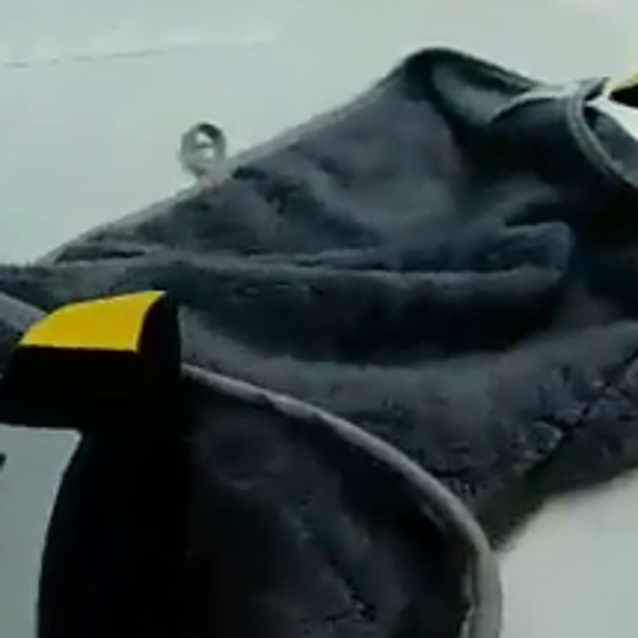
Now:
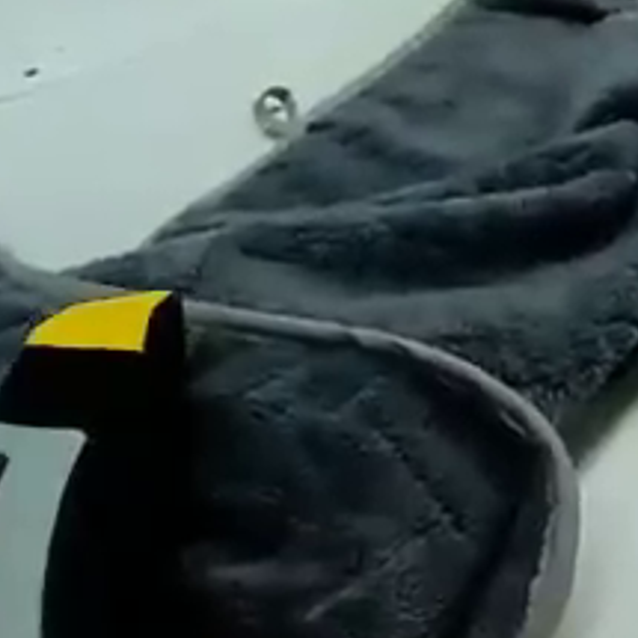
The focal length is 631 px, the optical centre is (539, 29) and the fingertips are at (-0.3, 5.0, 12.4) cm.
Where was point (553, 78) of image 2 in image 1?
[486, 166]
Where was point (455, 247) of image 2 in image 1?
[377, 322]
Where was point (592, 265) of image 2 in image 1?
[514, 360]
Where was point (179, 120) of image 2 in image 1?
[104, 137]
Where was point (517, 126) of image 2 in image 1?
[447, 208]
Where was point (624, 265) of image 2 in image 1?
[548, 364]
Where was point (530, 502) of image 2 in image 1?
[444, 597]
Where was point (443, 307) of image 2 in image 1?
[362, 382]
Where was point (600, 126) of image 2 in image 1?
[531, 222]
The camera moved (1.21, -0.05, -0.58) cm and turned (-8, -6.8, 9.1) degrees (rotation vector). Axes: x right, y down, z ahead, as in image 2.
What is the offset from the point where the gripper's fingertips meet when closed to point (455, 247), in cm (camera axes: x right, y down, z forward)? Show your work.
Same point in image 1: (377, 322)
Lens distortion: too large to triangulate
Depth by eye ≈ 19.6 cm
Right of the camera ≈ -2.7 cm
Down from the camera ≈ 7.1 cm
Offset = (right, down, depth) - fingertips = (-2.7, 7.1, 19.6) - (-0.3, 5.0, 12.4) = (-2.4, 2.1, 7.2) cm
Between the fingers? no
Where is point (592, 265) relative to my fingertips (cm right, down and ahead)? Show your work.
Same point in image 1: (514, 360)
Lens distortion: large, but it mostly cancels out here
Corrected for the turn = (514, 360) rotated by (8, 6.8, -9.1) degrees = (631, 251)
Shift in x = 631 - 592 = 39 px
Pixels from centre = 631 - 539 = 92 px
Depth = (focal length × move right - pixels from centre × move ahead) / shift = (631 × 1.21 - 92 × (-0.58)) / 39 = (763.51 - (-53.36)) / 39 = 816.87 / 39 = 20.9 cm
Right of the camera ≈ 1.8 cm
Down from the camera ≈ 8.2 cm
Offset = (right, down, depth) - fingertips = (1.8, 8.2, 20.9) - (-0.3, 5.0, 12.4) = (2.1, 3.2, 8.5) cm
Between the fingers? no
